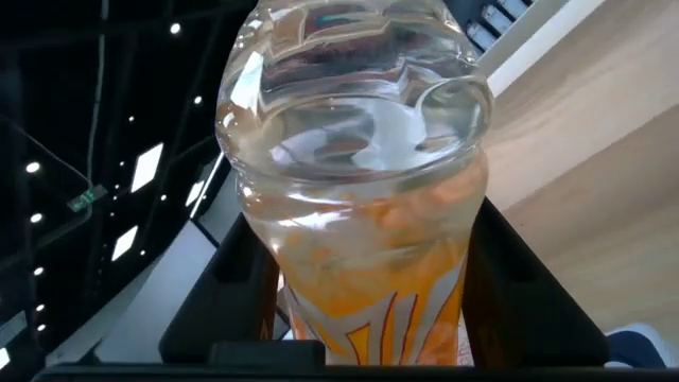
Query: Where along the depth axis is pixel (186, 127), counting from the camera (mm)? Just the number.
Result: 4032
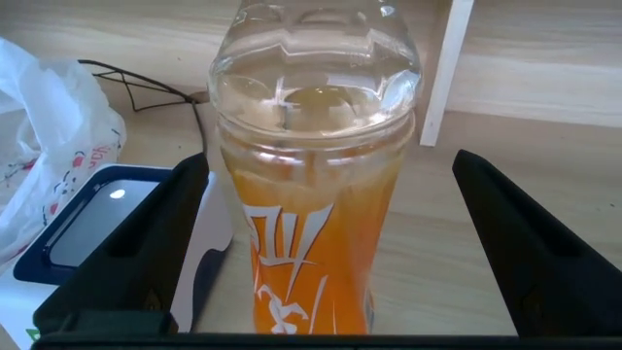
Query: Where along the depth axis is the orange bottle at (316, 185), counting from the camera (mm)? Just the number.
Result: 85
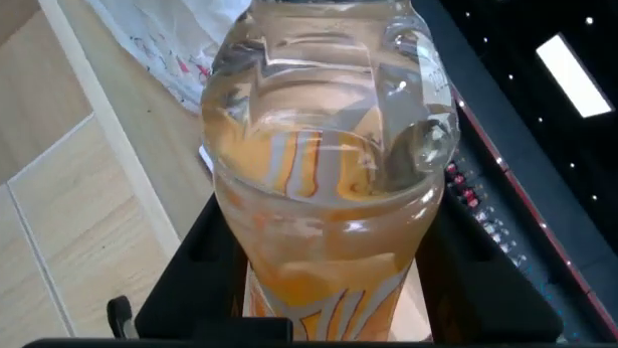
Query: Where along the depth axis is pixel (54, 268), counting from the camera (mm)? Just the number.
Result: 310
